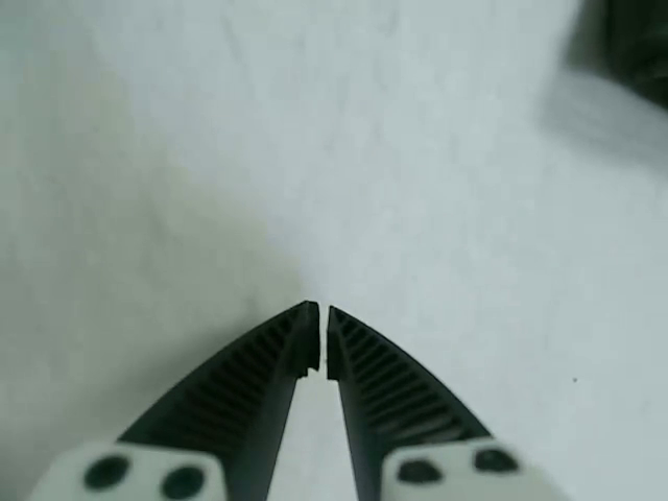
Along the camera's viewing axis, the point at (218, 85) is 14 centimeters out.
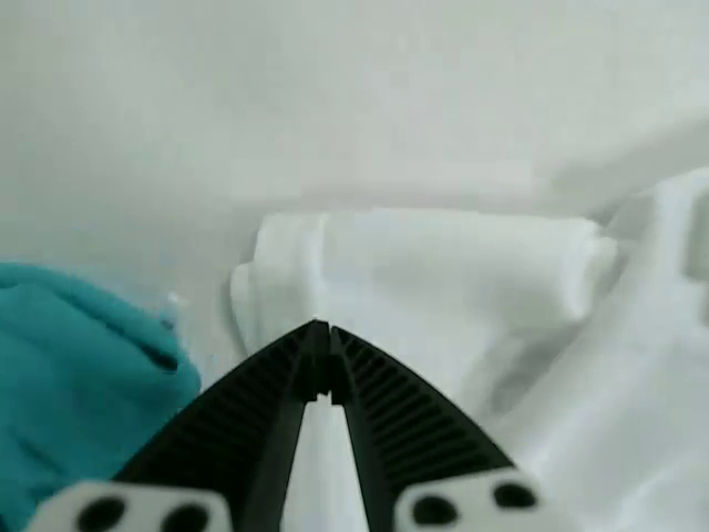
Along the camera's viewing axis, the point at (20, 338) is 13 centimeters out.
